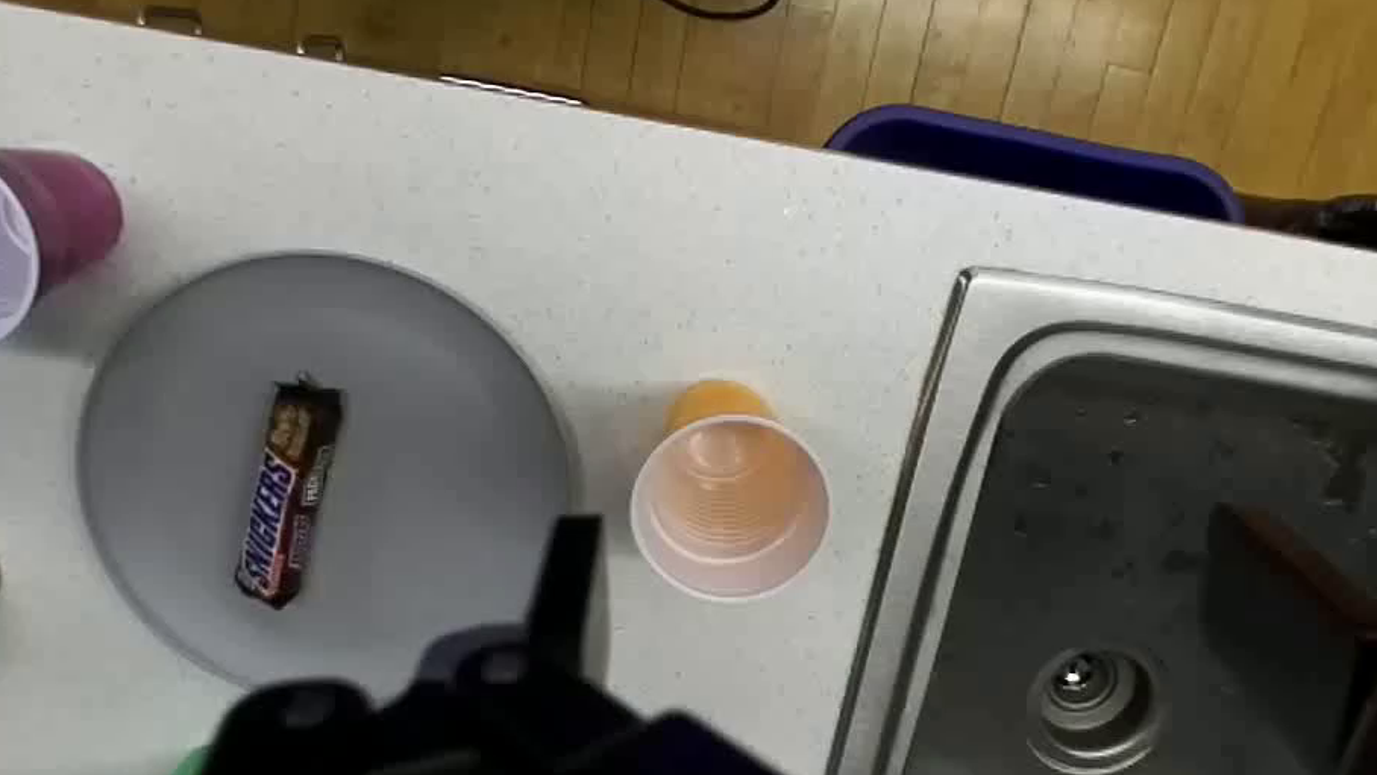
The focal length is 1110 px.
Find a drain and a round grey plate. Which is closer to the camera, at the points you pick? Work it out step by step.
Drain: pixel (1094, 696), depth ≈ 68.9 cm
Round grey plate: pixel (448, 496), depth ≈ 61.4 cm
Comparison: 61.4 < 68.9
Closer to the camera: round grey plate
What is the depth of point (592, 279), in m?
0.582
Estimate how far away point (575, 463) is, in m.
0.613
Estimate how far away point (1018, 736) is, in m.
0.685
